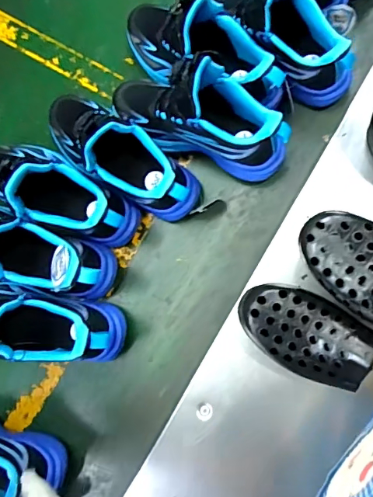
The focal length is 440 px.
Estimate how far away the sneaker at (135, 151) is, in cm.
55.9
